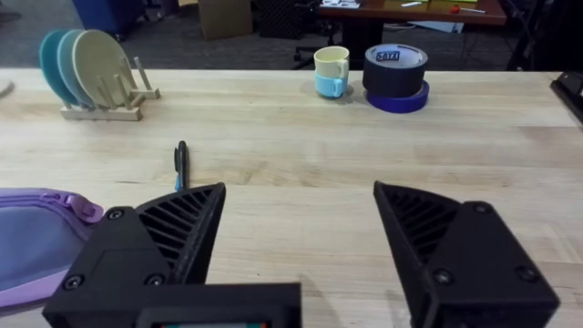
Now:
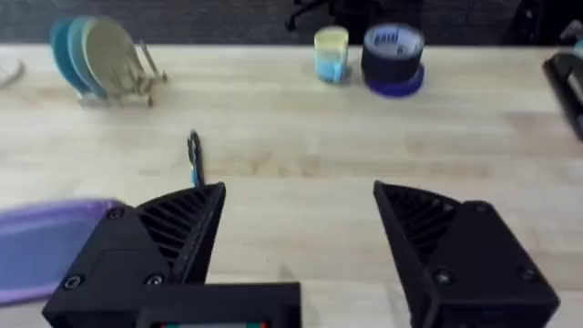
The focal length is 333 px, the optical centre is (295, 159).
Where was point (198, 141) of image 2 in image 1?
[186, 152]
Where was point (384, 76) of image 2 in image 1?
[387, 88]
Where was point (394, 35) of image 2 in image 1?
[396, 51]
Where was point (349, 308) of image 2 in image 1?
out of view
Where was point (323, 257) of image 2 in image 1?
[326, 272]
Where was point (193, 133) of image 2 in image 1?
[182, 144]
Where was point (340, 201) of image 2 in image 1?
[344, 212]
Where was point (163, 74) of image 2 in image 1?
[156, 91]
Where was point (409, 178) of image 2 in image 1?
[421, 187]
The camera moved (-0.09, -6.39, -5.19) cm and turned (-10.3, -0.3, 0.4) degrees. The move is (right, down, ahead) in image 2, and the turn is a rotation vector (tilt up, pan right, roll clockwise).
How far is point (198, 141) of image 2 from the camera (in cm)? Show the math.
In image 1: (186, 152)
Lens distortion: small
Corrected for the turn = (186, 152) rotated by (10.3, 0.3, -0.4) degrees = (186, 92)
Parallax in y = 92 - 141 = -49 px
Pixels from centre = 92 - 159 = -67 px
Depth = (focal length · move down - pixels from centre · move ahead) / parallax = (333 · (-6.39) - (-67) · (-5.19)) / (-49) = (-2127.87 - 347.73) / (-49) = -2475.6 / (-49) = 50.5 cm
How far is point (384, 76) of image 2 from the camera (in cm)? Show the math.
In image 1: (387, 88)
Lens distortion: small
Corrected for the turn = (387, 88) rotated by (10.3, 0.3, -0.4) degrees = (393, 21)
Parallax in y = 21 - 76 = -55 px
Pixels from centre = 21 - 159 = -138 px
Depth = (focal length · move down - pixels from centre · move ahead) / parallax = (333 · (-6.39) - (-138) · (-5.19)) / (-55) = (-2127.87 - 716.22) / (-55) = -2844.09 / (-55) = 51.7 cm
